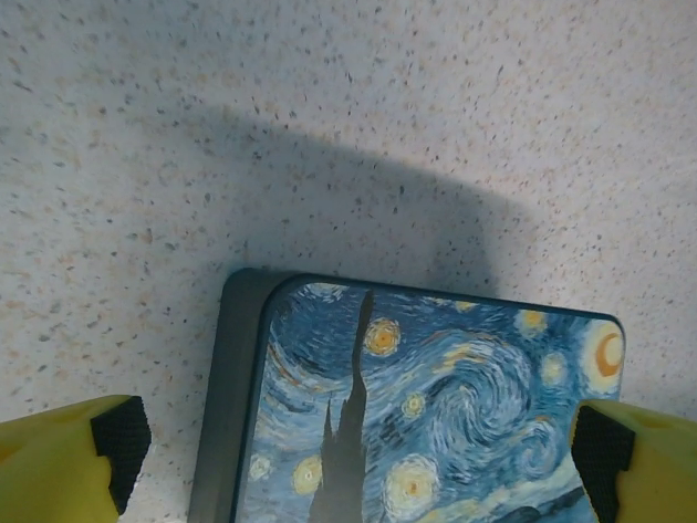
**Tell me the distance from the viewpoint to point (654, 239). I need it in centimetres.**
Approx. 33.6 centimetres

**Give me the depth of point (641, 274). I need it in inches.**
Approx. 13.0 inches

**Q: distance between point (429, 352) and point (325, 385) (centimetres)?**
Approx. 3.9 centimetres

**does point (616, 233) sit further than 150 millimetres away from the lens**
Yes

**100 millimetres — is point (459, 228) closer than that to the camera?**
No

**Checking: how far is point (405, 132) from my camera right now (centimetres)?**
Approx. 22.8 centimetres

